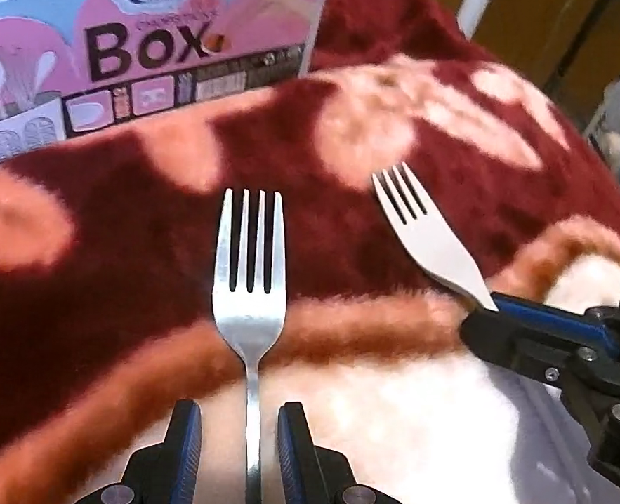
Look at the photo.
Which one's further back, pixel x=444, y=409 or pixel x=93, y=117? Format: JSON
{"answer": "pixel x=93, y=117"}
Let me know the depth of pixel x=288, y=163. Use centimeters. Format: JSON
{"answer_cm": 17.4}
Quick check: how far is pixel x=543, y=91 from pixel x=276, y=163? Use centimeters. Format: JSON
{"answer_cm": 56.3}
Work out how far pixel x=543, y=91 is from the camera's viewpoint. Use centimeters. Format: JSON
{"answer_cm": 54.8}
Looking at this photo, what's the depth of pixel x=262, y=8? Use centimeters. Format: JSON
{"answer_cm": 16.7}
